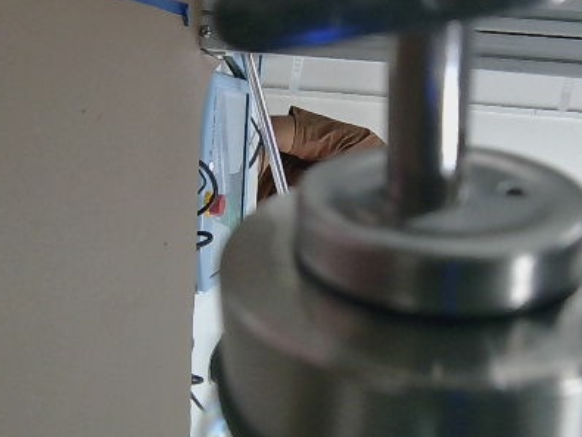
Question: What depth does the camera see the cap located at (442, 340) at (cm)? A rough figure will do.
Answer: 15 cm

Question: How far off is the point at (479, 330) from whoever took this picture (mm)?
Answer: 149 mm

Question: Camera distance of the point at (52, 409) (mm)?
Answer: 403 mm

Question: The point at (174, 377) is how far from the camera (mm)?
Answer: 611 mm

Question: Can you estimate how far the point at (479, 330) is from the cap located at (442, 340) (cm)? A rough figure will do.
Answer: 1 cm

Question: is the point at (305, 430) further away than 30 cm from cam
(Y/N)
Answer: N

